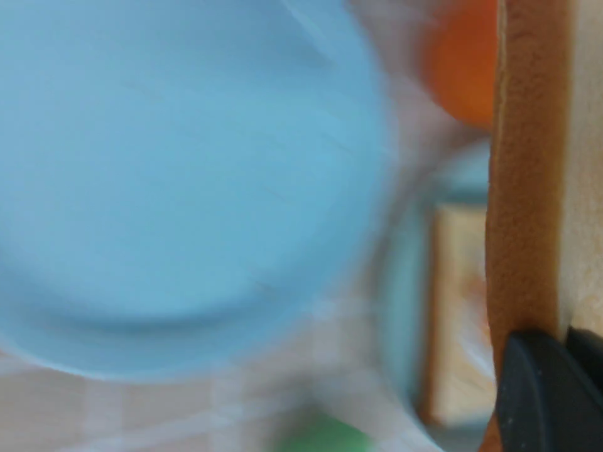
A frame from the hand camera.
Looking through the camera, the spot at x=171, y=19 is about 23.7 cm away.
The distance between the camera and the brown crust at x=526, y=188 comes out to 10.1 cm.
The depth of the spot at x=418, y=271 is 29.6 cm.
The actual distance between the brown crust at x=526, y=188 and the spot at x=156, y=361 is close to 16.1 cm.
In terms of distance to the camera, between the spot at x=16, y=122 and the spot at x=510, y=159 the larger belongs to the spot at x=16, y=122.
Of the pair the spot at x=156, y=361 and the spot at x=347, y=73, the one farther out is the spot at x=347, y=73.
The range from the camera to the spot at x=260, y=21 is 25.7 cm.
